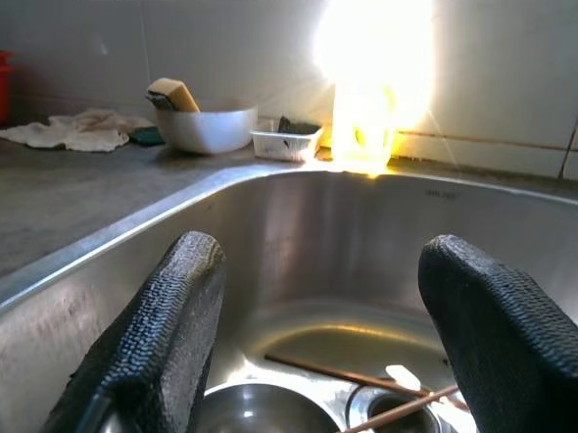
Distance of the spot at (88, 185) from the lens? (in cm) 39.7 cm
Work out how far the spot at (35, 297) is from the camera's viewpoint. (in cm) 22.7 cm
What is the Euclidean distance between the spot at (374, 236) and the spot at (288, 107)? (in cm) 21.1 cm
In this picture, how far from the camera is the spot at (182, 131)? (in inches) 18.8 in
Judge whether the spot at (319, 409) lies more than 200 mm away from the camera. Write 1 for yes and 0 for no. 1
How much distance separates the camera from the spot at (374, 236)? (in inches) 18.8 in
